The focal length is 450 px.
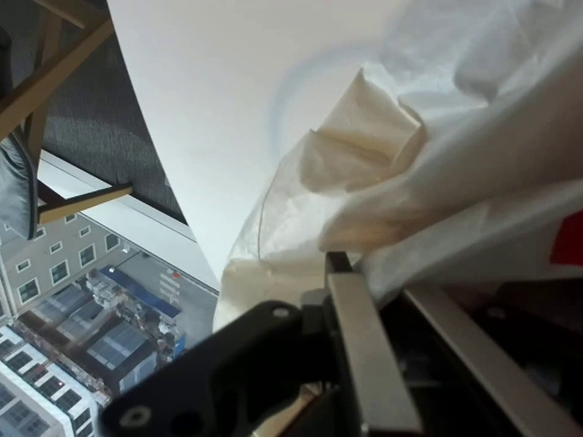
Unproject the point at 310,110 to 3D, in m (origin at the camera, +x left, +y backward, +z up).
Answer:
(-0.010, -0.230, 0.055)

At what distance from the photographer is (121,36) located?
27.0 cm

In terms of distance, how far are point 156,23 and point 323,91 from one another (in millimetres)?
109

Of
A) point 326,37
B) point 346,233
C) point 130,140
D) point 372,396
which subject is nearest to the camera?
point 372,396

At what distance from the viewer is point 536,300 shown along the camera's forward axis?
0.487 ft

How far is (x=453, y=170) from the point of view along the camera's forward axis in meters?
0.14

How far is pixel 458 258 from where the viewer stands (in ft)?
0.42

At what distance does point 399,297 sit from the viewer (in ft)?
0.45

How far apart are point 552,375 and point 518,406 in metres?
0.04

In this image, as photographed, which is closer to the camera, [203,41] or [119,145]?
[203,41]

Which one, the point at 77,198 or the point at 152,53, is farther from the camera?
the point at 77,198

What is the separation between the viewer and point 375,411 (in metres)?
0.08

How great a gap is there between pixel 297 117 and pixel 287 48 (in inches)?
1.35

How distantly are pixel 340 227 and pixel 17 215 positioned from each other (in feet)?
4.61

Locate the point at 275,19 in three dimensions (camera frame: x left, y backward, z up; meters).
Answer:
(0.008, -0.216, 0.097)

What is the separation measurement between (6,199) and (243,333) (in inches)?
56.06

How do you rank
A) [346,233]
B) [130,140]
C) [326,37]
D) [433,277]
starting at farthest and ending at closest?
[130,140], [326,37], [346,233], [433,277]

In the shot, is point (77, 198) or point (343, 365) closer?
point (343, 365)

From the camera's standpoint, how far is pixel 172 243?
1.54 meters

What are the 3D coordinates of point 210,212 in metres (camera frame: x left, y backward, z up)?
(0.056, -0.307, 0.004)

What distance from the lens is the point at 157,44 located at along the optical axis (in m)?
0.26

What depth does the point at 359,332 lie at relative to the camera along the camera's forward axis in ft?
0.34

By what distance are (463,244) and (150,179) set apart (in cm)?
147.0
